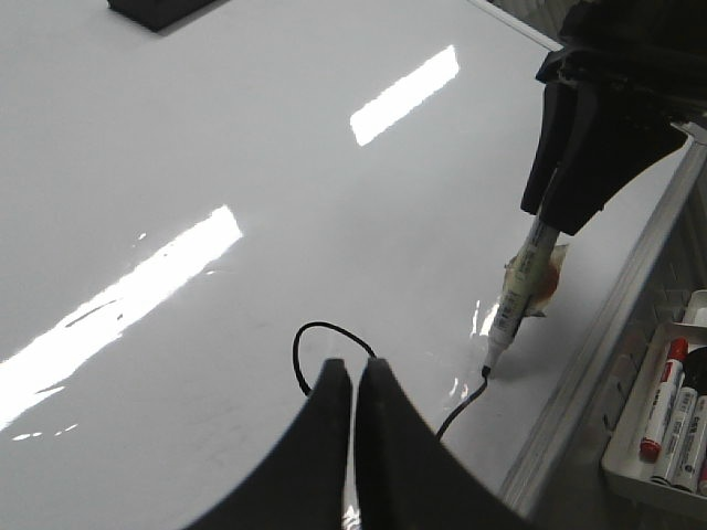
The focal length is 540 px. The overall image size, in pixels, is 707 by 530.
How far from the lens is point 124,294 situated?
11.40 inches

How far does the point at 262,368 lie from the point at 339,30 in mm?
345

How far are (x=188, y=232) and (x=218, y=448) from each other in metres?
0.128

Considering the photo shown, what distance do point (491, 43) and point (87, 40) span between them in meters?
0.375

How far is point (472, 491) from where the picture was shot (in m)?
0.069

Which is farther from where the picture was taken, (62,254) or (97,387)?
(62,254)

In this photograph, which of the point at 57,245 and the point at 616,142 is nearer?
the point at 616,142

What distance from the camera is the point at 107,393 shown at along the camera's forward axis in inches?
10.15

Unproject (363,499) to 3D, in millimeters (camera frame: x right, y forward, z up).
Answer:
(2, 92, -43)

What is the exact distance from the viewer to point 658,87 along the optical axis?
9.51 inches

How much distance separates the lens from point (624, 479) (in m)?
0.422

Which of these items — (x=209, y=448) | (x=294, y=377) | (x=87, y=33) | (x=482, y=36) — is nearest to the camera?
(x=209, y=448)

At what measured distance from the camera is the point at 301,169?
0.382 m

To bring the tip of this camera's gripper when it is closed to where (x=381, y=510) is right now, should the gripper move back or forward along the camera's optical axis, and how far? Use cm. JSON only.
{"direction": "back", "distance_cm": 4.9}

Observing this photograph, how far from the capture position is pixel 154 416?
0.845 ft

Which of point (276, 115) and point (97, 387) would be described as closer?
point (97, 387)

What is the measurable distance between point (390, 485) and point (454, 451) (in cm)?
23.6

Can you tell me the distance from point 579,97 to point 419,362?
0.164m

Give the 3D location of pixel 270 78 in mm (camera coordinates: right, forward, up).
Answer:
(-67, 435, 131)

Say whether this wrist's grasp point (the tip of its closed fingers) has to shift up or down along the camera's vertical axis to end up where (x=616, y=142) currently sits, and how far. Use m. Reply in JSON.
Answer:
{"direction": "up", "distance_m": 0.080}

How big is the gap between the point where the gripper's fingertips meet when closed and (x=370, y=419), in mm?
29

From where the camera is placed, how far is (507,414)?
308mm

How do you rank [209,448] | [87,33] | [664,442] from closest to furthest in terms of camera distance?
[209,448] < [87,33] < [664,442]

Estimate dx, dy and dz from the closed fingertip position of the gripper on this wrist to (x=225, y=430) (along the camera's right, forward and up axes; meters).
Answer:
(-0.061, 0.146, -0.057)

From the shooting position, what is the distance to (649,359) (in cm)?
51.9

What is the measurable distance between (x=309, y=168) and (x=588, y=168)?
188mm

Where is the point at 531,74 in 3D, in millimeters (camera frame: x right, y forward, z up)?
(177, 544, 167)
